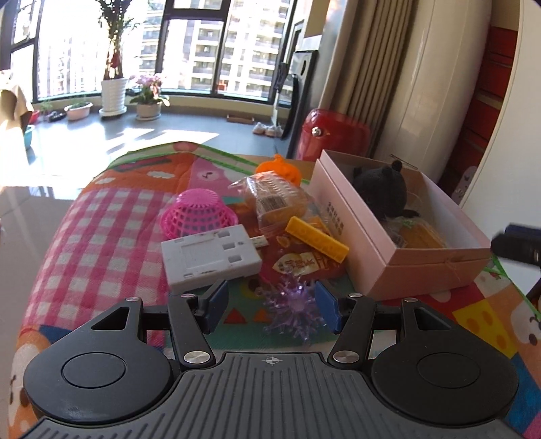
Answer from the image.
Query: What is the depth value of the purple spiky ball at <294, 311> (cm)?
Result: Looks like 19.5 cm.
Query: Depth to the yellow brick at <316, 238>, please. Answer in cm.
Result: Maybe 23.9 cm.
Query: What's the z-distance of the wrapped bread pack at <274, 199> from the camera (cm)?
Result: I'd say 26.1 cm.
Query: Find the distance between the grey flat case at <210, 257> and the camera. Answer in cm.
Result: Estimated at 20.1 cm.
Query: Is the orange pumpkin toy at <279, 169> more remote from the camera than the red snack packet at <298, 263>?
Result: Yes.
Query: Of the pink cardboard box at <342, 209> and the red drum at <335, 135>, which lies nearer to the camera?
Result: The pink cardboard box is nearer.
